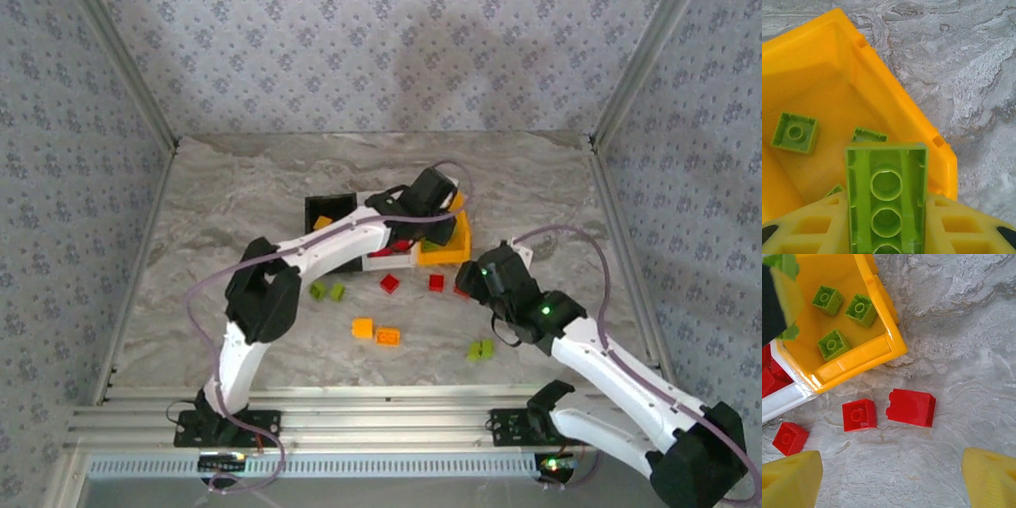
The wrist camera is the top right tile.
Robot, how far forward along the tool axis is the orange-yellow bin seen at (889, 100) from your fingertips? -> about 79 millimeters
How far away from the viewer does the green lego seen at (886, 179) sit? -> about 79 millimeters
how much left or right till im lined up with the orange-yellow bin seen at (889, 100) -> right 2 millimeters
